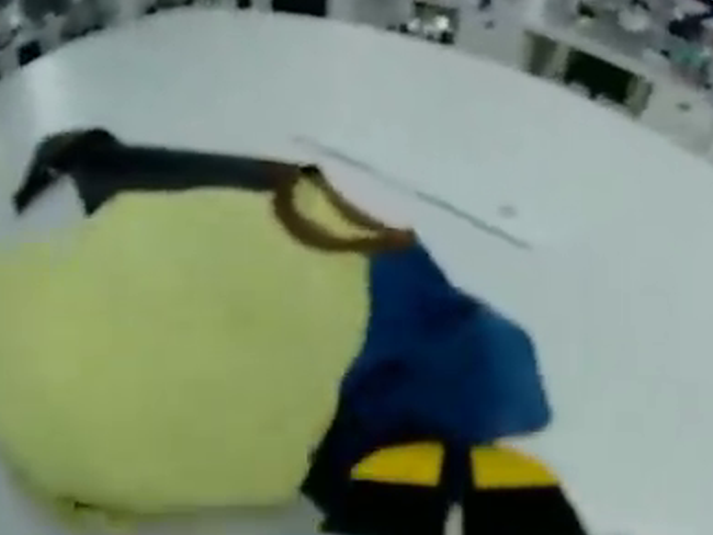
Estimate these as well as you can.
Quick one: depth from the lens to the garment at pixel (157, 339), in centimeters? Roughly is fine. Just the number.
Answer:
22
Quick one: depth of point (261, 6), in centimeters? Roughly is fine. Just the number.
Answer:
256
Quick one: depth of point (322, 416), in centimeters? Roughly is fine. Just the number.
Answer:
19
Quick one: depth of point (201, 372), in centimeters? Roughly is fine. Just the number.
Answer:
21
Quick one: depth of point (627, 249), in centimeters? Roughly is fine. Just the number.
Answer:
31
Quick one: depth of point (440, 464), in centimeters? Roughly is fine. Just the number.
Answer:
9
